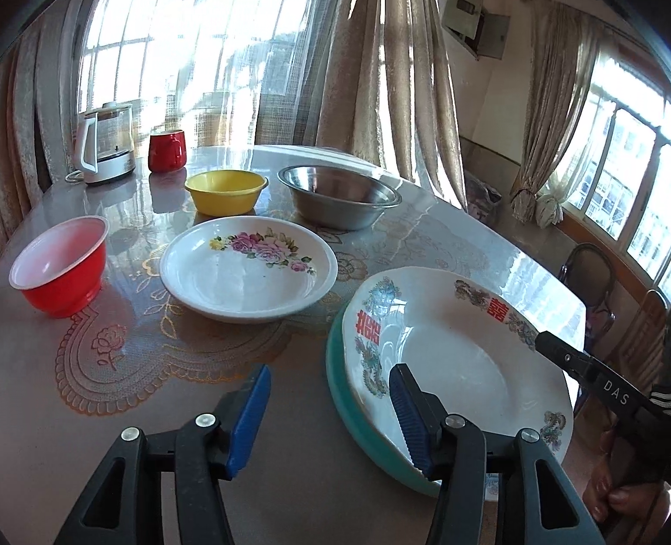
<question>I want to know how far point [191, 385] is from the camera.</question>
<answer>It's about 14.0 cm away.</answer>
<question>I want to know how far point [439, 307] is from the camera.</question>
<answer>It's about 22.2 cm away.</answer>
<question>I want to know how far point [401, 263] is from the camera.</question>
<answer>It's about 32.1 cm away.</answer>
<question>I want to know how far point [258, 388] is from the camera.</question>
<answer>It's about 9.1 cm away.</answer>
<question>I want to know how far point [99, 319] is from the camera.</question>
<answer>It's about 15.4 cm away.</answer>
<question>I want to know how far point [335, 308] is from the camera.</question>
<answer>It's about 22.8 cm away.</answer>
